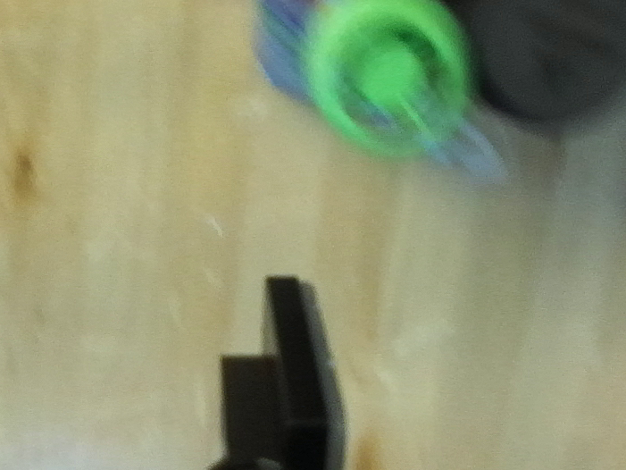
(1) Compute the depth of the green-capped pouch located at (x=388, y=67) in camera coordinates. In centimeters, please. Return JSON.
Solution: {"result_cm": 19}
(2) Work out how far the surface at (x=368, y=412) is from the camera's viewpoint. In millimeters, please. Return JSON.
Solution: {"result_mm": 373}
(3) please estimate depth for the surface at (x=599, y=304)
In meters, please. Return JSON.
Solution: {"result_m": 0.37}
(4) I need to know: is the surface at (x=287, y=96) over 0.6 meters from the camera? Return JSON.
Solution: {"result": false}
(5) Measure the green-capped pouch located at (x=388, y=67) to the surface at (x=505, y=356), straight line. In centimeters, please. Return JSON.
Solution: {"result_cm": 21}
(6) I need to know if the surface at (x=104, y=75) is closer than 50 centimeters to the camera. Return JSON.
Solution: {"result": true}
